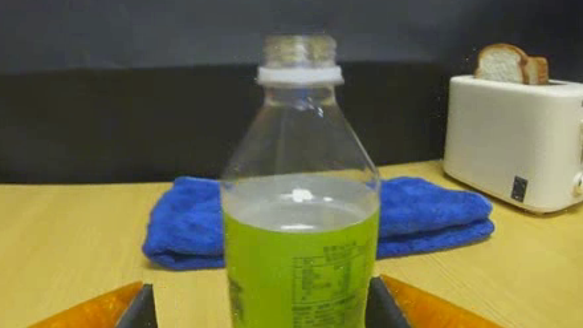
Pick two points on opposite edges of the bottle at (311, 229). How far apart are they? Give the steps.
Real span ~ 4.9 cm
Edges: (224, 227), (376, 232)
Span in pixels = sqrt((376 - 224)**2 + (232 - 227)**2) = 152 px
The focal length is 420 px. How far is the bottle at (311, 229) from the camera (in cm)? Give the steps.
Depth = focal length * real span / span in pixels = 420 * 4.9 / 152 = 13.5 cm
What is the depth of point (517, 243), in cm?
33.6
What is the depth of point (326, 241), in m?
0.12
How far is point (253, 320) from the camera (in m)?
0.14
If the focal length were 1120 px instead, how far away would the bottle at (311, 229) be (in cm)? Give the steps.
Depth = focal length * real span / span in pixels = 1120 * 4.9 / 152 = 36.1 cm
